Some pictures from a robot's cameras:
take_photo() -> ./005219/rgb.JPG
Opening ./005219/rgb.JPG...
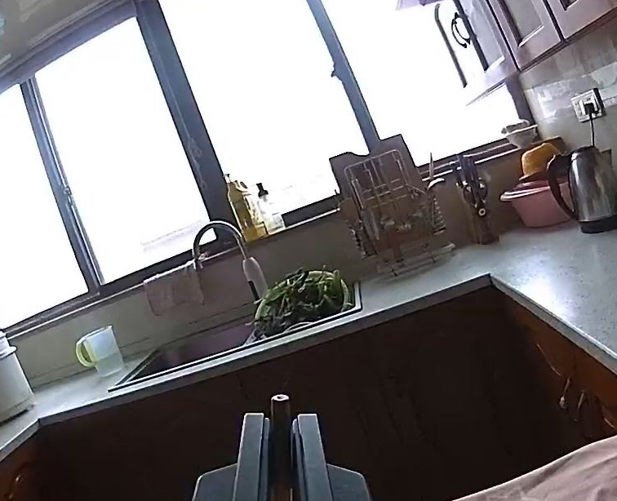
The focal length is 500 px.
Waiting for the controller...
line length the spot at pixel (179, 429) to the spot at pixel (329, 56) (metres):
1.5
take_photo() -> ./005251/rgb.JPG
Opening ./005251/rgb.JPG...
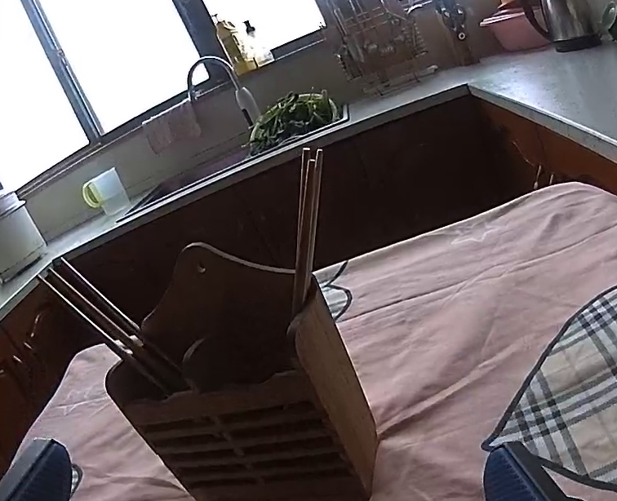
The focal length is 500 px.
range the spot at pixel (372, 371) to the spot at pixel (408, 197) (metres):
1.0
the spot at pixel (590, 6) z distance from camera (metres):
1.2
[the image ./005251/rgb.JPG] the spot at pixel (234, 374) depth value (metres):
0.3
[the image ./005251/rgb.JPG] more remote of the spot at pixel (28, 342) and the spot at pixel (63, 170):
spot at pixel (63, 170)
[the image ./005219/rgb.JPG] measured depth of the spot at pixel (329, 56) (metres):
1.9
